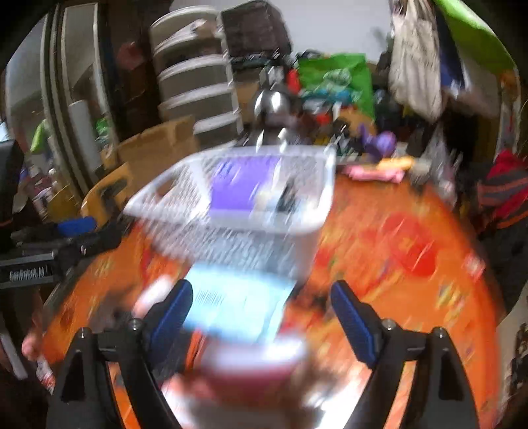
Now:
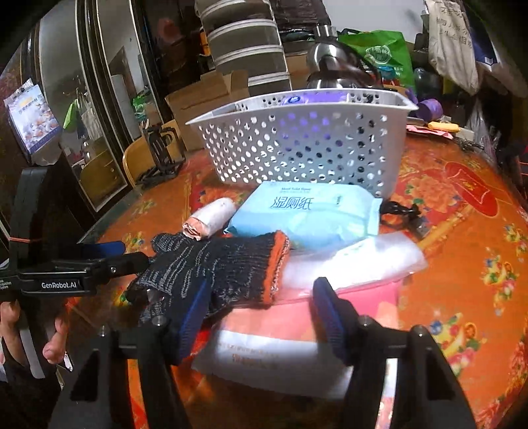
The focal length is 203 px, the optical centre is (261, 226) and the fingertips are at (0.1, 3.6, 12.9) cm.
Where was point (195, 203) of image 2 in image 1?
[143, 274]
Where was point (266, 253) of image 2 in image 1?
[185, 349]
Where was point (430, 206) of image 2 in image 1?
[352, 280]
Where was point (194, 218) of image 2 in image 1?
[139, 303]
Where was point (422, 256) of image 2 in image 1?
[315, 348]
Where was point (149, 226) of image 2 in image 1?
[108, 293]
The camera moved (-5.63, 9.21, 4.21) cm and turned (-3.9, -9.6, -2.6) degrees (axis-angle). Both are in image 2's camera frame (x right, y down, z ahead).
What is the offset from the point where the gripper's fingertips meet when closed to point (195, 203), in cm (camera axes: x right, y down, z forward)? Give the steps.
Match in image 1: (143, 274)
Lens distortion: too large to triangulate
Estimated depth ≈ 32.3 cm
Right of the camera ≈ -10.9 cm
Down from the camera ≈ -3.8 cm
Offset = (right, down, depth) - fingertips = (-10.9, -3.8, 32.3) - (0.1, 3.6, 12.9) = (-11.0, -7.4, 19.4) cm
Between the fingers? no
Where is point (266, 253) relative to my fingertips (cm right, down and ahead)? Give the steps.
Match in image 1: (185, 349)
Lens distortion: too large to triangulate
Estimated depth ≈ 14.8 cm
Right of the camera = (x - centre x) * depth / focal length = (266 - 261) * 14.8 / 203 = 0.4 cm
Down from the camera = (y - centre y) * depth / focal length = (253 - 226) * 14.8 / 203 = 2.0 cm
Offset = (right, down, depth) - fingertips = (0.4, 2.0, 14.8) - (0.1, 3.6, 12.9) = (0.3, -1.6, 1.9) cm
Between the fingers? no
